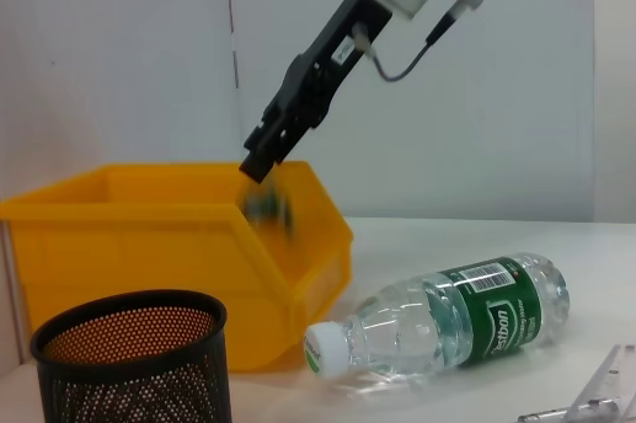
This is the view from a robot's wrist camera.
Of the two, the pen holder and the bottle, the farther is the bottle.
The span of the bottle from edge to edge is 5.9 cm.
The longest side of the bottle is approximately 17.9 cm.
